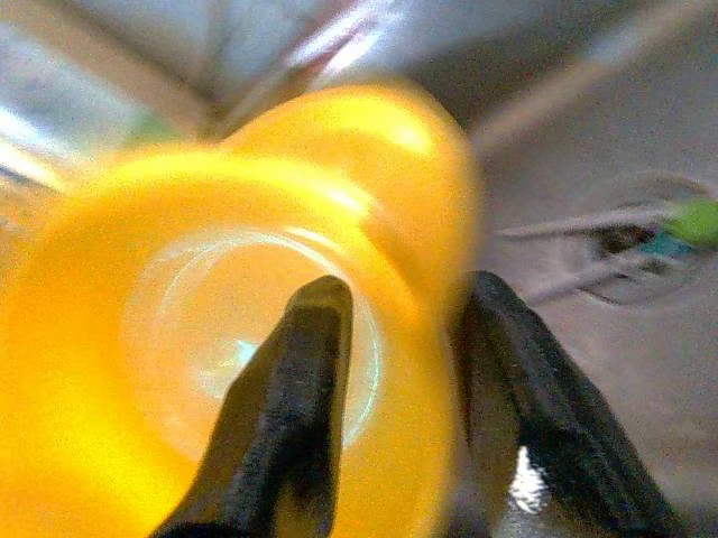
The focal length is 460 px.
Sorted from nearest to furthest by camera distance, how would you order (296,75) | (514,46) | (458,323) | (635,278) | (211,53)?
(458,323), (635,278), (514,46), (296,75), (211,53)

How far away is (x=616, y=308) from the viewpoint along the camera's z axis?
270 millimetres

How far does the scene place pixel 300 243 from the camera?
0.106m

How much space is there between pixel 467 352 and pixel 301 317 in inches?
1.14

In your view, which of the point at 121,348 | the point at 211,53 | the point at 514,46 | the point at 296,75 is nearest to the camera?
the point at 121,348

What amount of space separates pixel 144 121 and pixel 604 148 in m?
0.317

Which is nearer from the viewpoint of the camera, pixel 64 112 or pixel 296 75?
pixel 64 112

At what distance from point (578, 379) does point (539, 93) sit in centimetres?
32.1

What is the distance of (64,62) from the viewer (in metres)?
0.288

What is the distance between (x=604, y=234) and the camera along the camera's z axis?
289 mm

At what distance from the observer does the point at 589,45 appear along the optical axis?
30.5 cm

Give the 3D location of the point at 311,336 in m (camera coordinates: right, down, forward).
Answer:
(-0.007, 0.012, 0.071)

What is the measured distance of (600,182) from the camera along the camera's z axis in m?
0.302

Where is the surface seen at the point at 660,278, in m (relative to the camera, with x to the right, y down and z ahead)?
(0.175, 0.009, 0.257)

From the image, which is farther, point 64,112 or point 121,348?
point 64,112

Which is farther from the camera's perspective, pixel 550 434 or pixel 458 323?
pixel 458 323

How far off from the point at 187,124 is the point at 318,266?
1.215 feet

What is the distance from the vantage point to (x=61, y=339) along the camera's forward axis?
0.116 meters

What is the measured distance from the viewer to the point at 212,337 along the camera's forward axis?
5.02 inches

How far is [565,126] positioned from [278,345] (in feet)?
1.081

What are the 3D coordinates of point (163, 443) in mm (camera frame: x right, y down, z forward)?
(-54, 50, 125)

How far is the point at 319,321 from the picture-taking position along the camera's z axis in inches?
2.90
